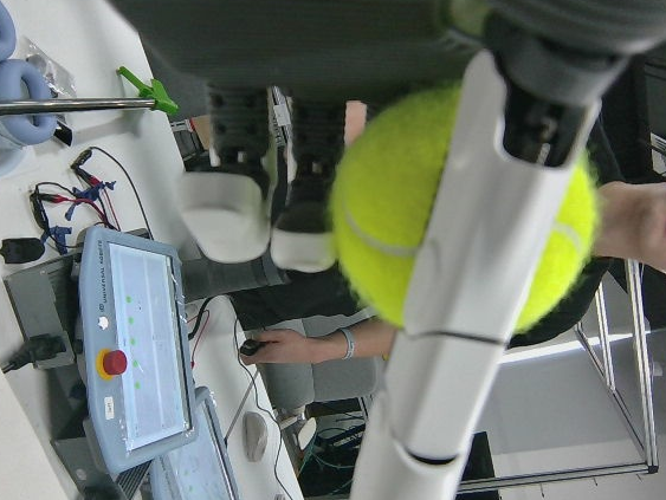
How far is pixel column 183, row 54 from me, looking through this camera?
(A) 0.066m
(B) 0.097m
(B)
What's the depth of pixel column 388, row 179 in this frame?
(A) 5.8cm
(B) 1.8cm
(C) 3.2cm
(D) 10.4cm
(D)
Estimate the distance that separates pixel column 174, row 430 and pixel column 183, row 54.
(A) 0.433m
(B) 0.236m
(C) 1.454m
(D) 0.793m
(D)
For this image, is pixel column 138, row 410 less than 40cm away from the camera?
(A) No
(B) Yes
(A)
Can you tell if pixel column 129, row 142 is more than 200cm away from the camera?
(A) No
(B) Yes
(A)
